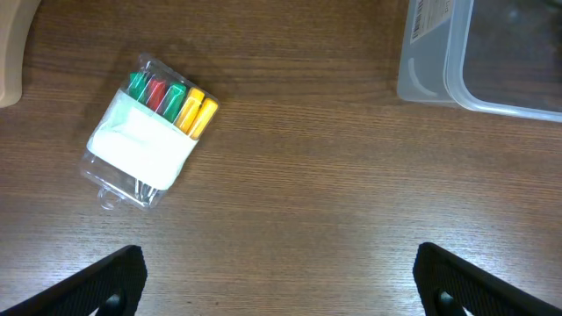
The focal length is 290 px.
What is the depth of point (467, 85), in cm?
24.3
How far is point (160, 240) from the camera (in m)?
0.26
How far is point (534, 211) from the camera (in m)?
0.26
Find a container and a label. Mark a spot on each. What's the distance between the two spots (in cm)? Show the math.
Container: pixel (161, 111), depth ≈ 22.0 cm
Label: pixel (430, 18), depth ≈ 19.6 cm
Difference in the image plane ≈ 20.6 cm
Depth difference = 22.0 - 19.6 = 2.4 cm
Total distance = √(difference in the image plane² + depth difference²) = √(20.6² + 2.4²) = 20.7 cm
